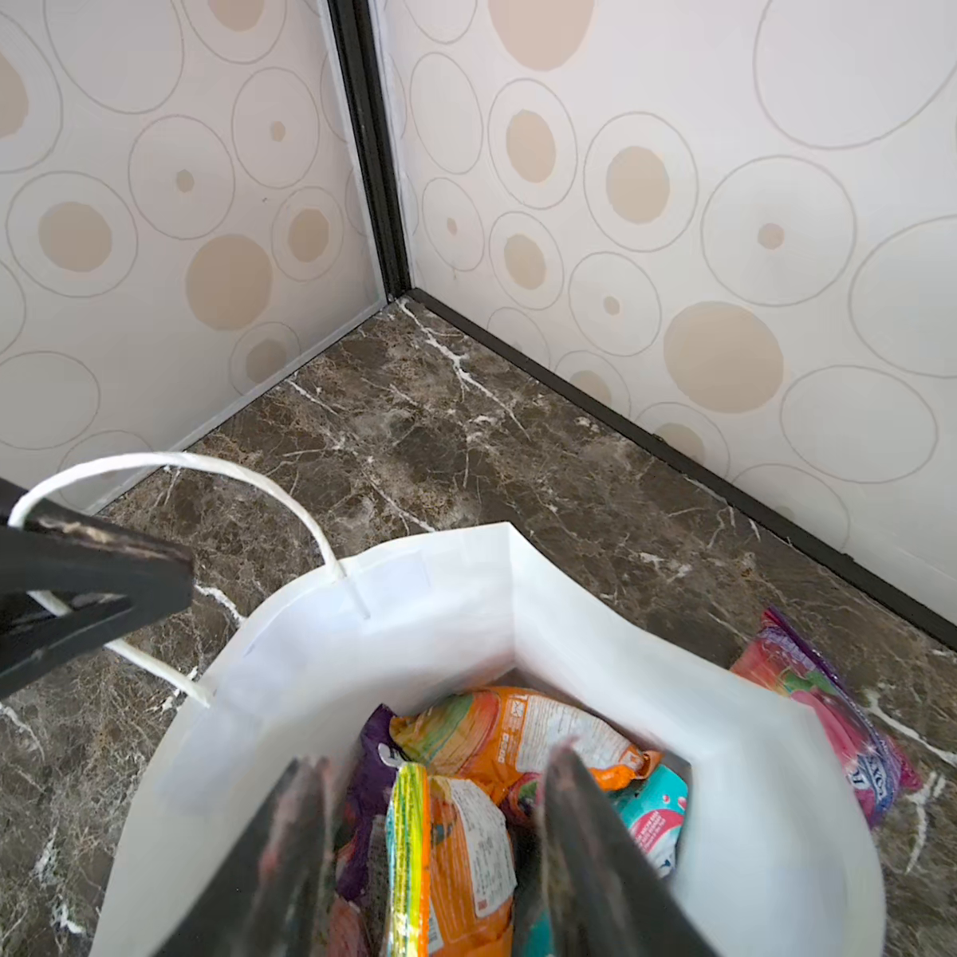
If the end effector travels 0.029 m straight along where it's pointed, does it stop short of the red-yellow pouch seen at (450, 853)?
yes

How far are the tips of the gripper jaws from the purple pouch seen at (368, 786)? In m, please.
Roughly 0.209 m.

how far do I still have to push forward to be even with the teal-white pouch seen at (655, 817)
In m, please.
About 0.099 m.

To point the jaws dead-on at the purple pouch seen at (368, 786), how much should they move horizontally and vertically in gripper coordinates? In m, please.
In the gripper frame, pointing the fingers straight at the purple pouch seen at (368, 786) calls for a shift of 0.034 m left and 0.169 m down.

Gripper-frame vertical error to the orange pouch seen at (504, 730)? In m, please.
For the arm to point straight at the orange pouch seen at (504, 730), its up/down shift in the tool frame is 0.181 m down.

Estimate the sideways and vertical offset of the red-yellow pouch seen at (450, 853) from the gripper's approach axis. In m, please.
It's 0.006 m right and 0.128 m down in the gripper's frame.

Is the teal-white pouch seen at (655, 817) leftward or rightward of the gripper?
I'd say right.

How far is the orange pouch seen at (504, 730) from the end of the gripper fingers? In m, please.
Estimated at 0.244 m.

